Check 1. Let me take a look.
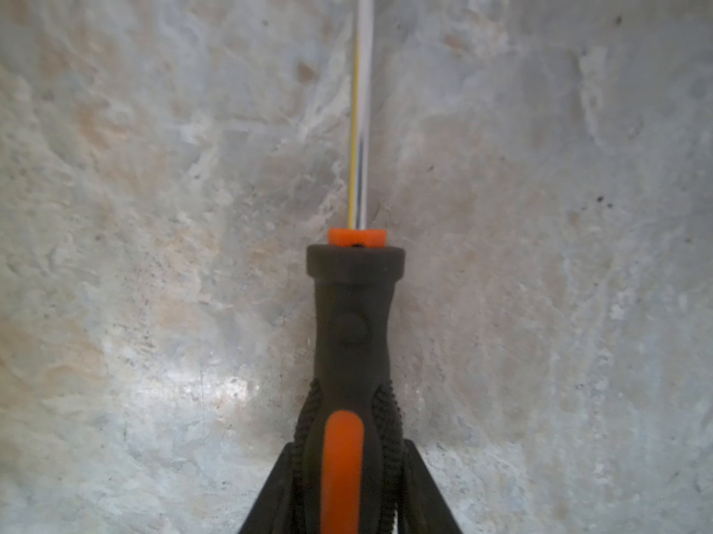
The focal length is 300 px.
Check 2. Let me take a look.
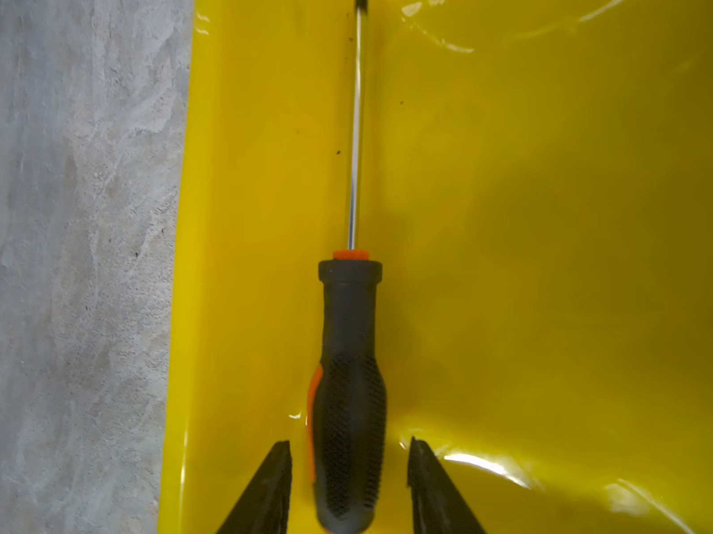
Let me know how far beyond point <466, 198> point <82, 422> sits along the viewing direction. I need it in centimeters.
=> 9.4 centimetres
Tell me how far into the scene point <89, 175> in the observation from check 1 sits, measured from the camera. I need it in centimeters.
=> 8.0 centimetres
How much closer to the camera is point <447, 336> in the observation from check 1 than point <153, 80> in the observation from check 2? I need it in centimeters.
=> 9.2 centimetres
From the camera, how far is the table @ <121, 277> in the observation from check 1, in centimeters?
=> 8.5 centimetres
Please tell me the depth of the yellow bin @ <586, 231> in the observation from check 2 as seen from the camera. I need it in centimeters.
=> 10.6 centimetres
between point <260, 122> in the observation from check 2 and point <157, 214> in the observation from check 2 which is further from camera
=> Point <157, 214> in the observation from check 2
